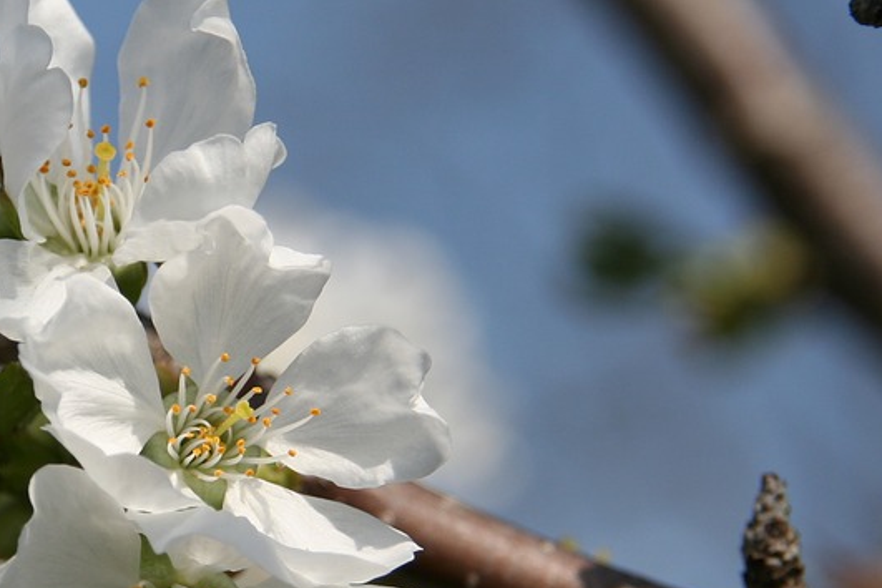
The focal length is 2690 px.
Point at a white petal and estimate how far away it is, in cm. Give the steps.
Location: (289, 534)
Edges: (138, 517), (416, 553)
Apparent span = √((416 − 138)² + (553 − 517)²) = 280 px
True span ≈ 1.6 cm
Distance from the camera = focal length × true span ÷ apparent span = 2690 × 1.6 ÷ 280 = 15.4 cm
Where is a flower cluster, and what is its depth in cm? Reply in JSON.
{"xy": [30, 479], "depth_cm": 16.3}
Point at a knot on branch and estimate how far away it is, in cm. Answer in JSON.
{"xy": [774, 563], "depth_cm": 17.0}
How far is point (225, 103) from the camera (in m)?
0.173
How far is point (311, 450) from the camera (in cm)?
16.9
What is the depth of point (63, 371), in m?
0.160
